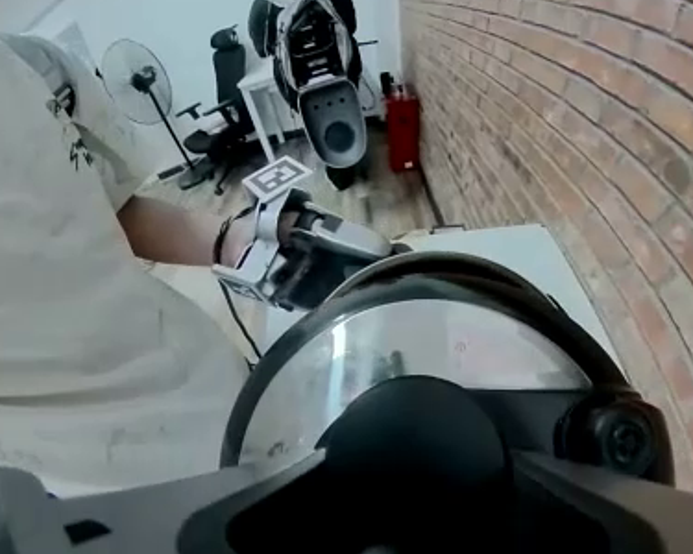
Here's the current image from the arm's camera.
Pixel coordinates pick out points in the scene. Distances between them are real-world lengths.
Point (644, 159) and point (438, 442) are 449 millimeters apart.
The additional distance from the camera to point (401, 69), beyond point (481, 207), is 1089 millimeters.
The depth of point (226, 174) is 2558 millimeters.
